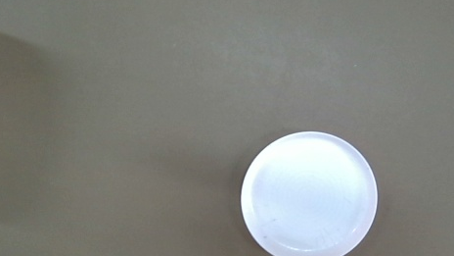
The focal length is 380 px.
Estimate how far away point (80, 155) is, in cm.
52.8
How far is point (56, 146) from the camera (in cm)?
52.6
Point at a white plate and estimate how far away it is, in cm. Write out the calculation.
Pixel: (308, 196)
Endpoints: (261, 246), (356, 150)
Size in the image = √((356 − 261)² + (246 − 150)²) = 135 px
Actual size ≈ 18.7 cm
Depth = focal length × actual size ÷ size in the image = 380 × 18.7 ÷ 135 = 52.6 cm
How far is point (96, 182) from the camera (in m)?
0.534
